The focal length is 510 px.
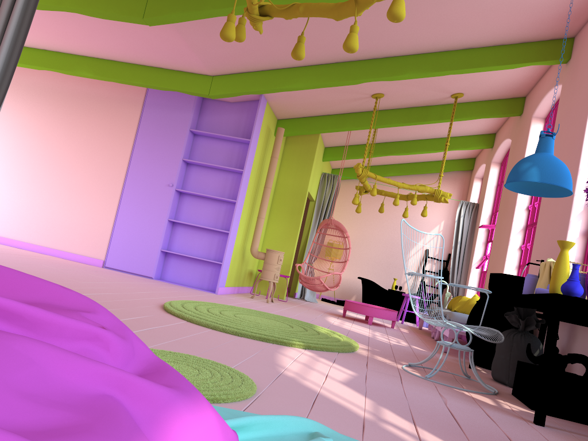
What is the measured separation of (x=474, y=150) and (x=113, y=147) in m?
7.81

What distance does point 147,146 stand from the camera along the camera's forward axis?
782cm

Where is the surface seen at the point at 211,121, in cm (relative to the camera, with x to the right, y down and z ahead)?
(-129, -164, 798)

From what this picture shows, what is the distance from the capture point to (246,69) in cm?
678

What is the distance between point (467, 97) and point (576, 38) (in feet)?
6.97

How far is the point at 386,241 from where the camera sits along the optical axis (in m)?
12.5

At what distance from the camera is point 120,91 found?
316 inches

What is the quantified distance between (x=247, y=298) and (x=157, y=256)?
151cm

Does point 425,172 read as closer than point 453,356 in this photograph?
No

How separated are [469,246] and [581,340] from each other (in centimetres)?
616

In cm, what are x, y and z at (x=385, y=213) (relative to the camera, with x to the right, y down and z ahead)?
(227, -32, 1260)

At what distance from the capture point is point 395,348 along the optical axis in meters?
5.57

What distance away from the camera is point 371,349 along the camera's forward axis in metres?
4.97

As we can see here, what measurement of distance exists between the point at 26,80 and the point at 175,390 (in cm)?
866

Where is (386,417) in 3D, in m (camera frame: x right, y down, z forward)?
(0.46, 0.94, 2.52)

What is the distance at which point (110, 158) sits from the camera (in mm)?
7914

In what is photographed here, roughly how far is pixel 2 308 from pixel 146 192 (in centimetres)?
696

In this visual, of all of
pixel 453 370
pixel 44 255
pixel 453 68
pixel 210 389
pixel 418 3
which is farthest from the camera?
pixel 44 255

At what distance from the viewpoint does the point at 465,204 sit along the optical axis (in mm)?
10556

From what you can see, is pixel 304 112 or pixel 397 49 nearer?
pixel 397 49

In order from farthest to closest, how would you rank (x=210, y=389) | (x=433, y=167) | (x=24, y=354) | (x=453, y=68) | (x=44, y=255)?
1. (x=433, y=167)
2. (x=44, y=255)
3. (x=453, y=68)
4. (x=210, y=389)
5. (x=24, y=354)

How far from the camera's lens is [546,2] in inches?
214

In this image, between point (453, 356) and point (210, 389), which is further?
point (453, 356)
